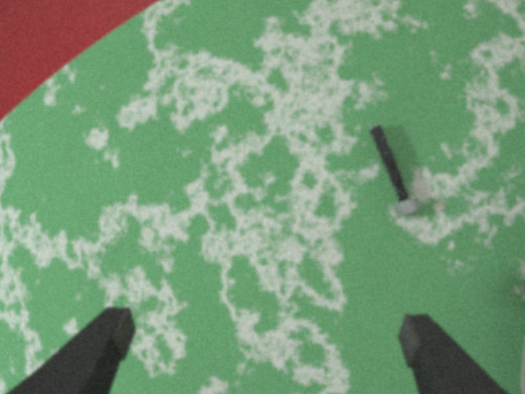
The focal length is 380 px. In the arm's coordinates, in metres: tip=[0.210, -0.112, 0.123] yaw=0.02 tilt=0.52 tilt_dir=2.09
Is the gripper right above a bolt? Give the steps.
Bolt: at (394, 176)
Going straight down, the gripper lands at: (309, 282)
Gap right in the picture ≈ 0.046 m
Gap up in the picture ≈ 0.060 m
Picture right, in the arm's axes = (cos(yaw), sin(yaw)) = (cos(0.02), sin(0.02)) = (1.000, 0.020)
Picture up, in the arm's axes = (-sin(yaw), cos(yaw)) = (-0.020, 1.000)
Move = gap right · picture right + gap up · picture up = 0.046 · (1.000, 0.020) + 0.060 · (-0.020, 1.000) = (0.045, 0.061) m
Target = tip + move = (0.210, -0.112) + (0.045, 0.061) = (0.255, -0.051) m
Distance to move = √(0.045² + 0.061²) = 0.076 m
Lined up (within 0.02 m)? 0.076 ≥ 0.02, so no
